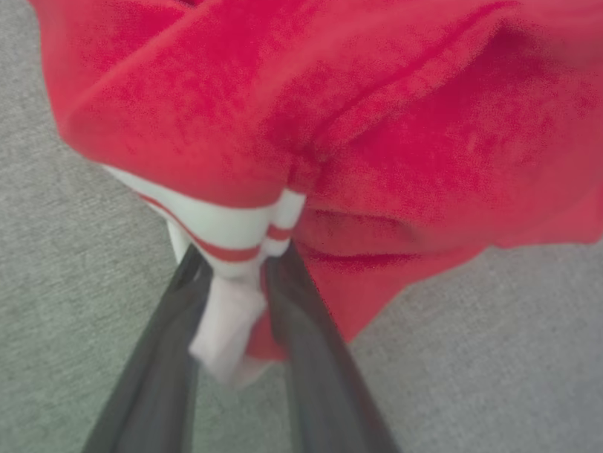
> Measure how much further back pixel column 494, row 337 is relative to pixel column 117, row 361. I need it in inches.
Estimated 1 inch.
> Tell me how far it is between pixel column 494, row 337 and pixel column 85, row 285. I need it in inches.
Best guess: 5 inches.
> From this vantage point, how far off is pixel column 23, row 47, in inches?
It's roughly 4 inches from the lens.
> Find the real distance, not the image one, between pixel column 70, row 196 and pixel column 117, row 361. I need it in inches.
I get 2 inches.
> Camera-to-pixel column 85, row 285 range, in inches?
4 inches from the camera.
